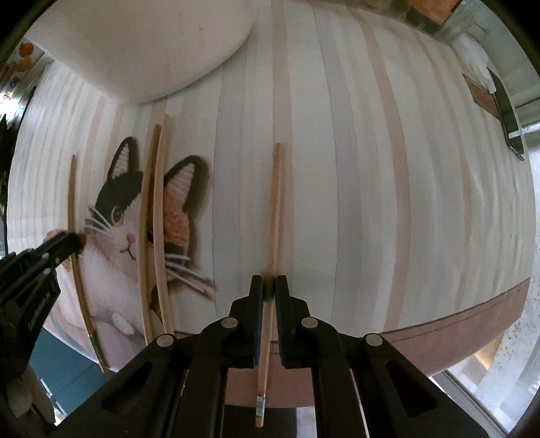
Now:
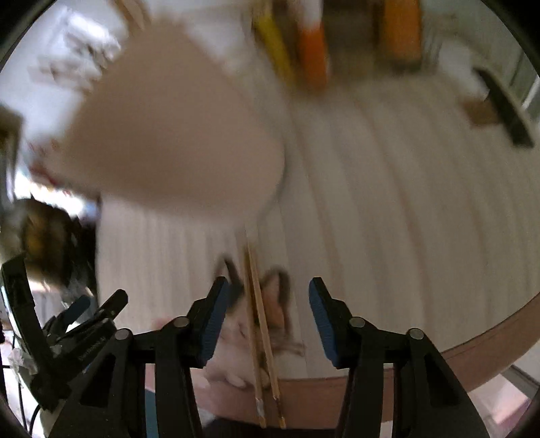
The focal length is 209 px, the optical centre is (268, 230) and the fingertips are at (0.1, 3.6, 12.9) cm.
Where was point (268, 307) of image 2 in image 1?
[169, 213]
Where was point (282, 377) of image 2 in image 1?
[179, 327]
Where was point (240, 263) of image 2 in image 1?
[146, 144]
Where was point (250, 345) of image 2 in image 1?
[139, 272]
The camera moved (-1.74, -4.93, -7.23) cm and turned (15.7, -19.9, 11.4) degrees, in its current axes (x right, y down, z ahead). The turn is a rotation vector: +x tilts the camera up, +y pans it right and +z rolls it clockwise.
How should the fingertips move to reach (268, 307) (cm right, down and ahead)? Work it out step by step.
In image 1: (169, 213)
Lens distortion: too large to triangulate
Estimated depth ≈ 21.3 cm
Right of the camera ≈ 0.0 cm
Down from the camera ≈ 8.3 cm
Offset = (right, down, depth) − fingertips = (0.0, 8.3, 21.3) − (0.1, 3.6, 12.9) = (-0.1, 4.7, 8.4) cm
If I closed now, would that point be between the fingertips? no
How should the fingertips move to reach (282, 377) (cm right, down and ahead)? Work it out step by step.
In image 1: (179, 327)
Lens distortion: too large to triangulate
Estimated depth ≈ 19.2 cm
Right of the camera ≈ 1.6 cm
Down from the camera ≈ 16.6 cm
Offset = (right, down, depth) − fingertips = (1.6, 16.6, 19.2) − (0.1, 3.6, 12.9) = (1.5, 13.0, 6.3) cm
If I closed now, would that point be between the fingertips? no
